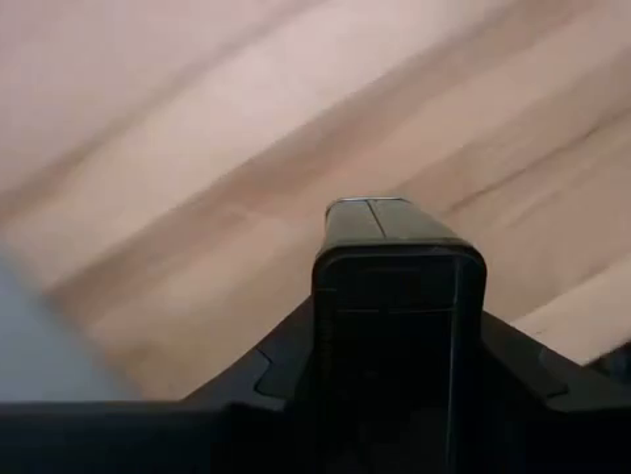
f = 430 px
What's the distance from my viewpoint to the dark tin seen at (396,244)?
3.0 inches

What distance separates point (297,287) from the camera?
8.4 inches

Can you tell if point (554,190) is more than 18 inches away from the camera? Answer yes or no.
no

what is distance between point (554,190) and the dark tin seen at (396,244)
6.4 inches

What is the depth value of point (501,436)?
2.6 inches

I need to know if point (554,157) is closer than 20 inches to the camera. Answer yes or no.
yes

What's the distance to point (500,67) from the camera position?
7.4 inches

